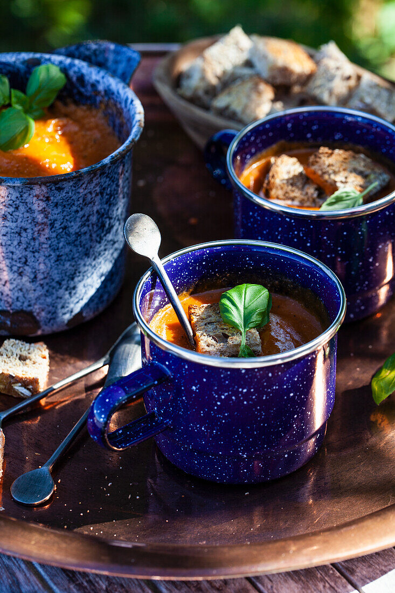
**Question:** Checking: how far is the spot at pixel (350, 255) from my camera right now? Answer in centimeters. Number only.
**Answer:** 46.8

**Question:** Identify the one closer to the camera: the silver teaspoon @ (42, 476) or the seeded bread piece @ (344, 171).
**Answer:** silver teaspoon

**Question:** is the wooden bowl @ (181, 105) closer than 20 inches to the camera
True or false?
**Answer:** False

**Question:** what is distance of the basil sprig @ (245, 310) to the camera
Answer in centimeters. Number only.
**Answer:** 41.2

